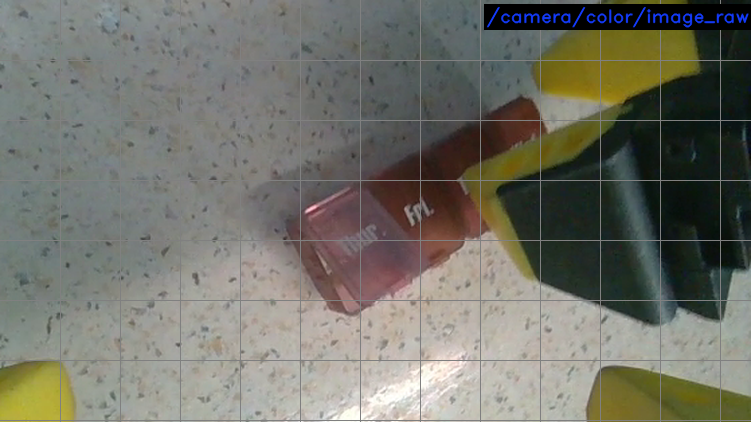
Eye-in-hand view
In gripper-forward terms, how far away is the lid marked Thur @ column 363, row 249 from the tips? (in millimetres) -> Along where the gripper points, the separation between its tips and the lid marked Thur @ column 363, row 249 is 82 mm.
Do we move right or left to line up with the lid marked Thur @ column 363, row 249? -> The side of the gripper that the lid marked Thur @ column 363, row 249 is on is the right.
